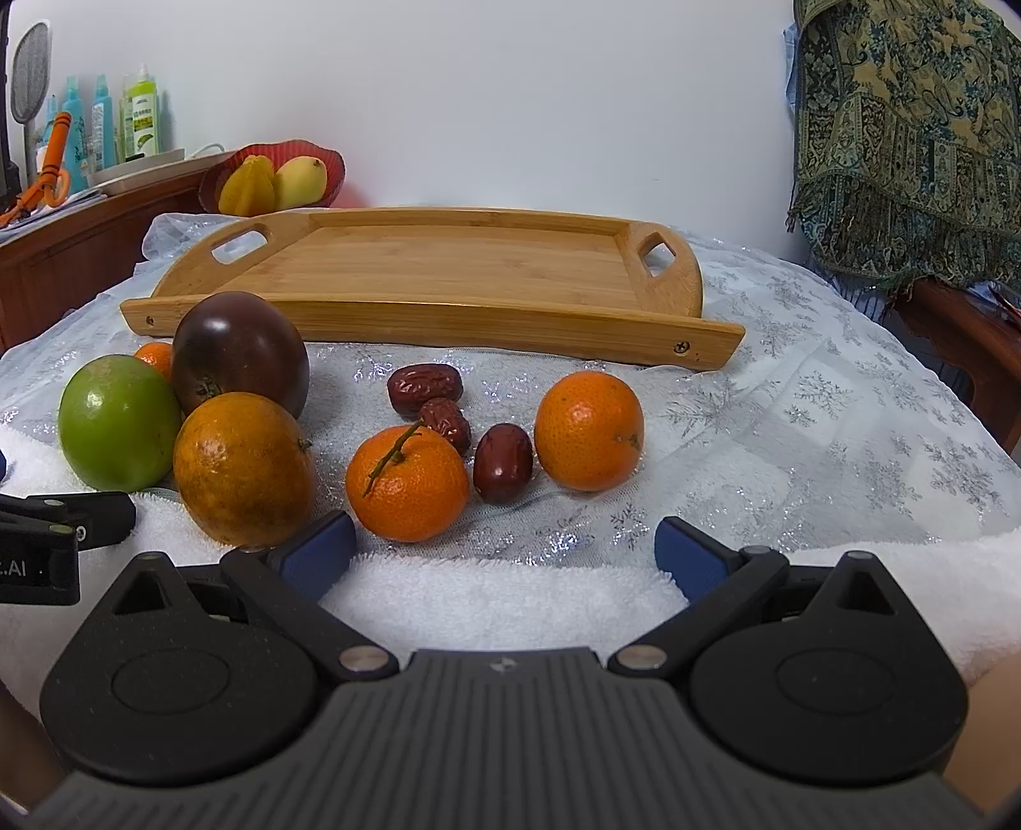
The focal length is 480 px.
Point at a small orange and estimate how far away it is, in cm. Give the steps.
Pixel: (590, 424)
Endpoints: (588, 371), (588, 490)
Size in pixels = 490 - 371 = 119 px
Real size ≈ 4.0 cm
Depth = focal length · real size / size in pixels = 480 · 4.0 / 119 = 16.1 cm
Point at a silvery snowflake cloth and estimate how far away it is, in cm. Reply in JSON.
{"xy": [824, 436], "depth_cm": 19.4}
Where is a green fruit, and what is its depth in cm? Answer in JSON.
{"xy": [119, 419], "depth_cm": 13.3}
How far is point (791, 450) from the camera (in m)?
0.185
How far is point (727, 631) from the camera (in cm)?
6.4
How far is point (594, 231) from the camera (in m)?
0.429
